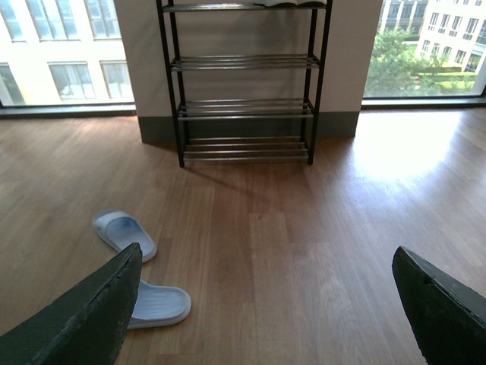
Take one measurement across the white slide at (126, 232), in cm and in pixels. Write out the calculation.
Real size ≈ 9.2 cm
Edges: (112, 247), (137, 222)
Size in pixels = √((137 - 112)² + (247 - 222)²) = 35 px
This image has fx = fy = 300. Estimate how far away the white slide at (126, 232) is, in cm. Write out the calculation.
Distance from the camera = focal length · real size / size in pixels = 300 · 9.2 / 35 = 78.9 cm
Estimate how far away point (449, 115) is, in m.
1.532
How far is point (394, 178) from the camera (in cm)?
107.8
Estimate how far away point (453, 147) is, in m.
1.286
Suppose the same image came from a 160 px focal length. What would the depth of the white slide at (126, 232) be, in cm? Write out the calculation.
Distance from the camera = focal length · real size / size in pixels = 160 · 9.2 / 35 = 42.1 cm
